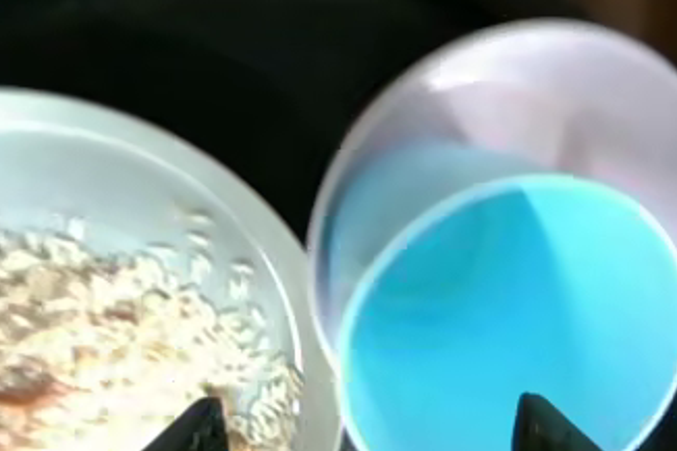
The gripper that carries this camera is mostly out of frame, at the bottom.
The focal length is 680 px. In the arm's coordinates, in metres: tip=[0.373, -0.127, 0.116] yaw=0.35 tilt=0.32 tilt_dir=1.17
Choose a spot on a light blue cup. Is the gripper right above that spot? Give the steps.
Light blue cup: at (518, 335)
Where the gripper would land: (306, 268)
Error right in the image ≈ 0.059 m
Error up in the image ≈ -0.026 m
Image right, in the arm's axes = (cos(yaw), sin(yaw)) = (cos(0.35), sin(0.35)) = (0.939, 0.343)
Image up, in the arm's axes = (-sin(yaw), cos(yaw)) = (-0.343, 0.939)
Move = error right · image right + error up · image up = 0.059 · (0.939, 0.343) + (-0.026) · (-0.343, 0.939) = (0.064, -0.004) m
Goal = tip + move = (0.373, -0.127) + (0.064, -0.004) = (0.437, -0.131) m
Length of the move = √(0.064² + (-0.004)²) = 0.064 m
Lined up (within 0.02 m)? 0.064 ≥ 0.02, so no
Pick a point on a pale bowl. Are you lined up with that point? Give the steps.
Pale bowl: at (603, 80)
Where the gripper would land: (306, 268)
Error right in the image ≈ 0.080 m
Error up in the image ≈ 0.044 m
Image right, in the arm's axes = (cos(yaw), sin(yaw)) = (cos(0.35), sin(0.35)) = (0.939, 0.343)
Image up, in the arm's axes = (-sin(yaw), cos(yaw)) = (-0.343, 0.939)
Move = error right · image right + error up · image up = 0.080 · (0.939, 0.343) + 0.044 · (-0.343, 0.939) = (0.060, 0.069) m
Goal = tip + move = (0.373, -0.127) + (0.060, 0.069) = (0.433, -0.058) m
Length of the move = √(0.060² + 0.069²) = 0.091 m
Lined up (within 0.02 m)? 0.091 ≥ 0.02, so no
